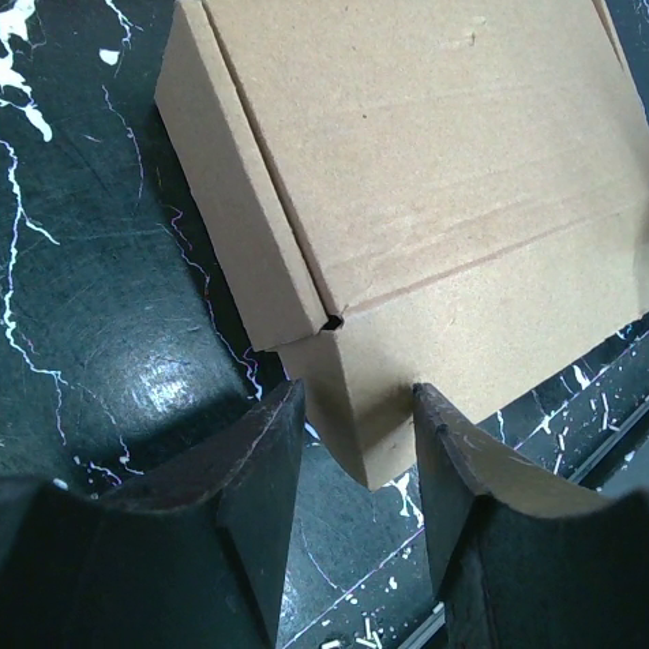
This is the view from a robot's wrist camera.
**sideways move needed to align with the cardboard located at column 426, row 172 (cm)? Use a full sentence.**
The TCP must translate sideways to align with the cardboard, by 2.0cm right.

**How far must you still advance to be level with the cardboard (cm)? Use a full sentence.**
The cardboard lies ahead of the gripper tips, along the gripper axis, by 5.5cm.

